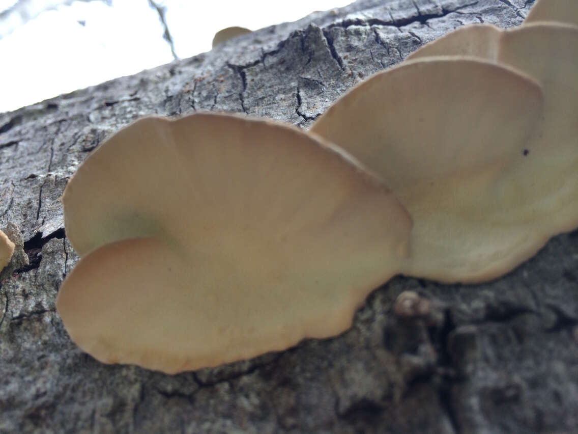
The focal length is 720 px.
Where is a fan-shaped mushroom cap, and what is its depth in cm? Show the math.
Position in the image: (221, 241)
Edge pixels: (68, 276), (409, 218)
Apparent span = sqrt((409 - 68)**2 + (276 - 218)**2) = 346 px
Actual span ~ 6.0 cm
Distance = focal length * actual span / apparent span = 720 * 6.0 / 346 = 12.5 cm
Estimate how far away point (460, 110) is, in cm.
12.1
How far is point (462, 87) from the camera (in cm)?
11.9
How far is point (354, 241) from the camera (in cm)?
12.4
